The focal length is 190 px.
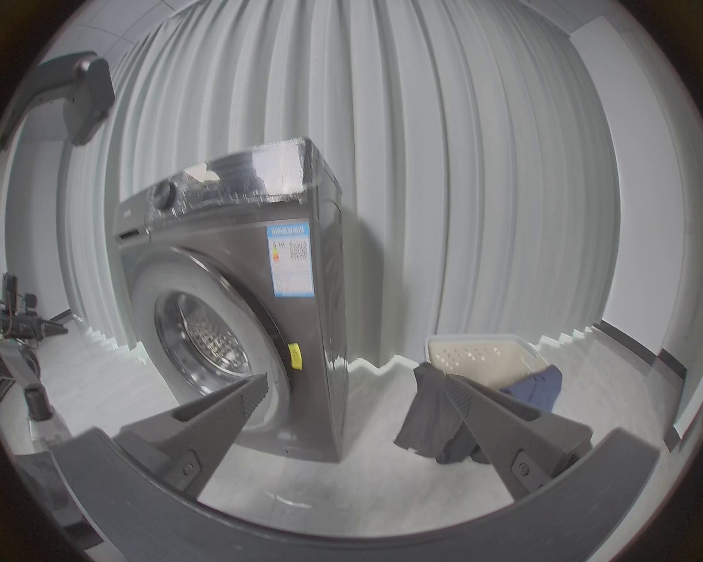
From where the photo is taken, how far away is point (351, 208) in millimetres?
782

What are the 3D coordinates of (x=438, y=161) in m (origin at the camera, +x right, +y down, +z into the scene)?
(0.357, -0.493, 0.667)

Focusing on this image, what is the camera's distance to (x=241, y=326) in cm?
28.0

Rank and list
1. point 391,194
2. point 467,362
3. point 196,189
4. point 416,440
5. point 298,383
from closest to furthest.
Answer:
point 196,189, point 298,383, point 416,440, point 467,362, point 391,194

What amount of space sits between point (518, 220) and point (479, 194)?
315 mm

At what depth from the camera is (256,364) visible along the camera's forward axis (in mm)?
305

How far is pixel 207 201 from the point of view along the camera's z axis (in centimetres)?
25.1

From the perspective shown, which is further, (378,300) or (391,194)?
(378,300)

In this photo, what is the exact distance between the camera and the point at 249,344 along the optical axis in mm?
290

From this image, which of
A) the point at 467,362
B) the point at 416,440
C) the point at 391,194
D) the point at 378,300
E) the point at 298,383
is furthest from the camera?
the point at 378,300

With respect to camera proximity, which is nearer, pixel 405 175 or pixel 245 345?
pixel 245 345

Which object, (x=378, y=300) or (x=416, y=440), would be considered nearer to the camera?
(x=416, y=440)

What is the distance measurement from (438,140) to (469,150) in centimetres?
15.8

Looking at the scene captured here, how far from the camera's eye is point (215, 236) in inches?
10.79

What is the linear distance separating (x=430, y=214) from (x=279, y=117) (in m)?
0.787

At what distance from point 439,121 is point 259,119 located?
80.1cm

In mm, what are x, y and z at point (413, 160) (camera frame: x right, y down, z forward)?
(272, -530, 730)

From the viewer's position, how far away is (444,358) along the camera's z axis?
609 mm

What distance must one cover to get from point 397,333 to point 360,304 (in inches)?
10.53

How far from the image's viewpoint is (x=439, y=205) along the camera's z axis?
0.717 m

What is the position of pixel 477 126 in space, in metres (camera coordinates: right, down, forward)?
(0.578, -0.712, 0.623)

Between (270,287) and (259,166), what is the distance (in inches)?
7.46

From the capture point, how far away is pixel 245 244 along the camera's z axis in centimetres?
27.6
